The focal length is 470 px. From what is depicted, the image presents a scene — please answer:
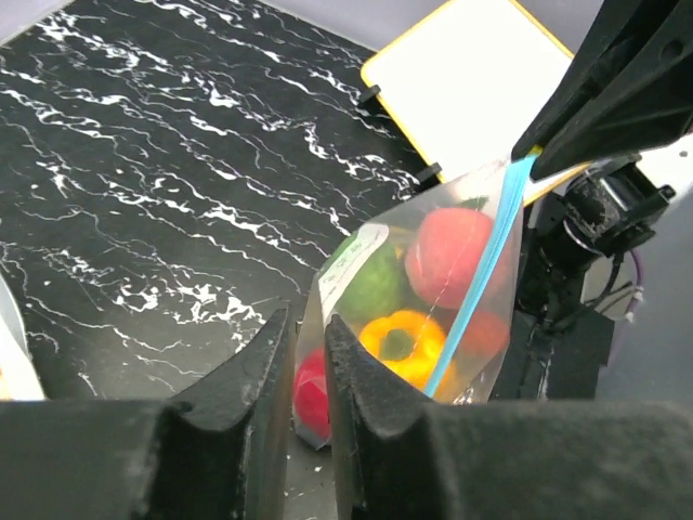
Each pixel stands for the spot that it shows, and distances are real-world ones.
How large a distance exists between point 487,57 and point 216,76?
36.1 cm

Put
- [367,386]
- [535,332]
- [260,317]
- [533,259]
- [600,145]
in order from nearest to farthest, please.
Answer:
[367,386] → [600,145] → [260,317] → [535,332] → [533,259]

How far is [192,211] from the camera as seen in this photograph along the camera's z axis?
51.8 centimetres

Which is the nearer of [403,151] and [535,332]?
[535,332]

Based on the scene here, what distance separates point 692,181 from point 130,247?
21.82 inches

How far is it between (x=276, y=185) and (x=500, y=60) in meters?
0.323

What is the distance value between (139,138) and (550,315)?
1.722 ft

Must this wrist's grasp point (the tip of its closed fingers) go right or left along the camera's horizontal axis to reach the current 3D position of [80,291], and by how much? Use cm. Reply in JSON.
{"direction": "left", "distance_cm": 24.9}

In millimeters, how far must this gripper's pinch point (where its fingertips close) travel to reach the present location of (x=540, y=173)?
176

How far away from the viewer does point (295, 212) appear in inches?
21.54

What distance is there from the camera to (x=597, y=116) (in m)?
0.238

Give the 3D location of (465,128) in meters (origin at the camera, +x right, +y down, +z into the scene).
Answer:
(0.146, -0.163, 0.592)

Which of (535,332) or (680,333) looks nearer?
(535,332)

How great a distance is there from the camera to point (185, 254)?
0.488 meters

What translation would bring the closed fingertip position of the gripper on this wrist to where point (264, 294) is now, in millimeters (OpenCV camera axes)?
(-73, 16, 336)

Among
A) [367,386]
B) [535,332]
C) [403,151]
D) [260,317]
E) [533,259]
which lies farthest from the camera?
[403,151]

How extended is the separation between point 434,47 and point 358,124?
5.54 inches

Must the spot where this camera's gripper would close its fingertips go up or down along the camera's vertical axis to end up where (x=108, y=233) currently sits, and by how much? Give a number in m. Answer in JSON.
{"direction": "up", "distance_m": 0.048}

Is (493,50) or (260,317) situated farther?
(493,50)

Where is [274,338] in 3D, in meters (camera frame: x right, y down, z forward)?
(-0.018, 0.020, 0.115)

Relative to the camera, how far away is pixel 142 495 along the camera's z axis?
0.033 meters

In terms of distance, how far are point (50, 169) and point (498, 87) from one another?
54.1 cm

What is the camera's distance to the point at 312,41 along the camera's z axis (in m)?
0.722

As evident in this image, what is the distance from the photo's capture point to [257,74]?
2.164 ft

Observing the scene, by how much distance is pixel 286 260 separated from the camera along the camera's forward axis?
511 mm

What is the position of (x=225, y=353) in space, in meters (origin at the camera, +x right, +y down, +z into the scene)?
(-0.116, 0.090, 0.443)

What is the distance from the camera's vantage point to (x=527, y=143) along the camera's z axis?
0.859ft
